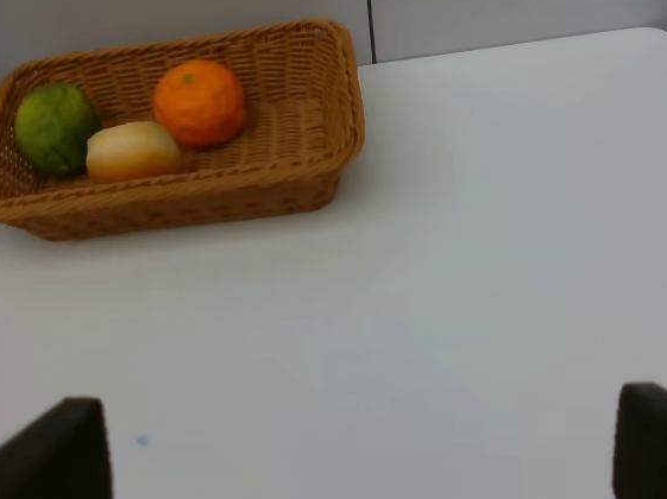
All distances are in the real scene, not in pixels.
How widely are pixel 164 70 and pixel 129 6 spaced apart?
61mm

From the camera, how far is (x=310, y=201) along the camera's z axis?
536 mm

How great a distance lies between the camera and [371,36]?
655mm

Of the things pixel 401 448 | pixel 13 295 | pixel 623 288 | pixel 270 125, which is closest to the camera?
pixel 401 448

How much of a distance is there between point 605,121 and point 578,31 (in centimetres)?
13.0

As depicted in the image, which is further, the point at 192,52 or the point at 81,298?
the point at 192,52

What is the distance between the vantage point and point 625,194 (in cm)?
51.9

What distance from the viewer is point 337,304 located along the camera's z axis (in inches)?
18.99

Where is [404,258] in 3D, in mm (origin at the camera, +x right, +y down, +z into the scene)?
(50, 6, 504)

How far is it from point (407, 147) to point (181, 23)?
228mm

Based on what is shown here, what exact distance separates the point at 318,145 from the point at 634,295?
10.42 inches

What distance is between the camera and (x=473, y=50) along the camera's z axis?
67.5cm

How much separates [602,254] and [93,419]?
0.428 meters

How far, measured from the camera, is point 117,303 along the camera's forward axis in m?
0.511

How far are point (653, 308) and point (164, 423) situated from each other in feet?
1.008

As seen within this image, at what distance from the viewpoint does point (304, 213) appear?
0.550 meters

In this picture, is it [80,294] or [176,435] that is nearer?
[176,435]

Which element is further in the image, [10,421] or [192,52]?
[192,52]

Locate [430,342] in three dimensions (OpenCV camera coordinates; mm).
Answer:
(61, 59, 450)

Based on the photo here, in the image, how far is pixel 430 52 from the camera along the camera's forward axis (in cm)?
67.3

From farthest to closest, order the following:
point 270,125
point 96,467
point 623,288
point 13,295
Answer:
point 270,125 > point 13,295 > point 623,288 > point 96,467

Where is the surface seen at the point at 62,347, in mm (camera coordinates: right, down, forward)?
(-183, 66, 490)

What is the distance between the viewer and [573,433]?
396mm
